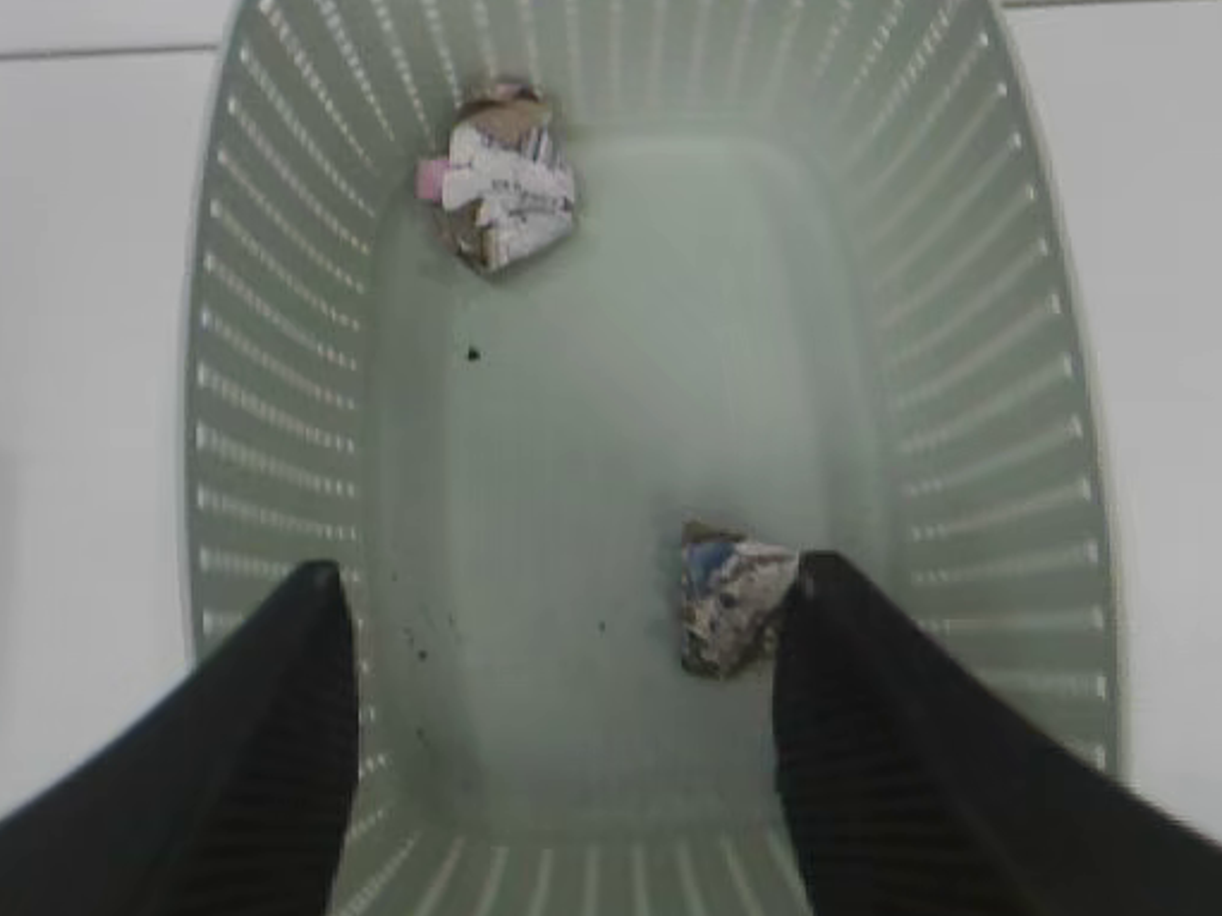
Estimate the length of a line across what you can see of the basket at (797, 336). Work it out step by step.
Real size: about 16.0 cm
Edges: (188, 424), (1083, 374)
Size in pixels = sqrt((1083 - 188)^2 + (424 - 374)^2) = 896 px
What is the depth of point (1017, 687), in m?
0.226
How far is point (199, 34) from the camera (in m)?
0.331
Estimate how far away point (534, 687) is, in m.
0.278
